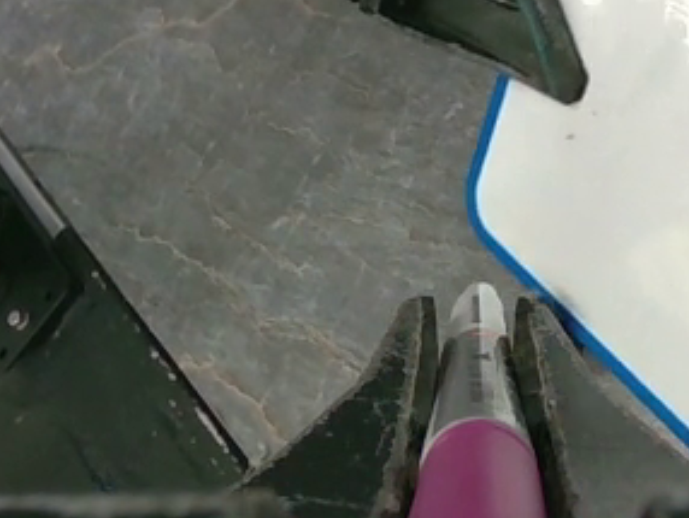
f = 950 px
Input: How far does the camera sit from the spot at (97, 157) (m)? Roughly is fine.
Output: About 0.58 m.
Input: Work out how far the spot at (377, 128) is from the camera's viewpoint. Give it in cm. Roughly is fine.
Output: It's roughly 46 cm from the lens.
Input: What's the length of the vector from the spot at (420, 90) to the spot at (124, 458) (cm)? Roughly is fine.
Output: I'd say 23 cm.
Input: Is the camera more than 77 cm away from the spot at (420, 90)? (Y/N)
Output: N
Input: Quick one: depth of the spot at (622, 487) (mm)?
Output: Approximately 78 mm.
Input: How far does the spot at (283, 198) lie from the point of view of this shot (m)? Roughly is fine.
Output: I'd say 0.48 m.
